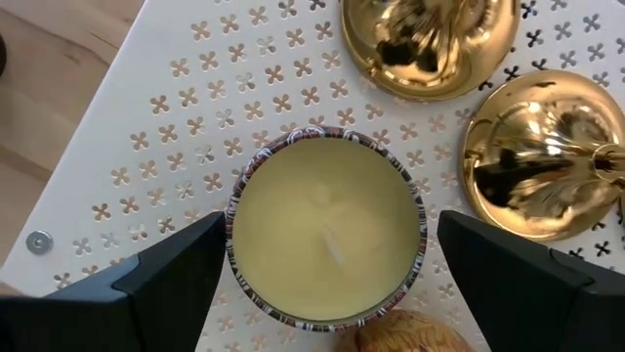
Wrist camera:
> Would you say the patterned candle tin @ (311, 132) is to the left of my fingertips? Yes or no?
yes
> On screen, relative to the patterned candle bowl @ (326, 224), is the patterned candle tin @ (311, 132) up or down?
up
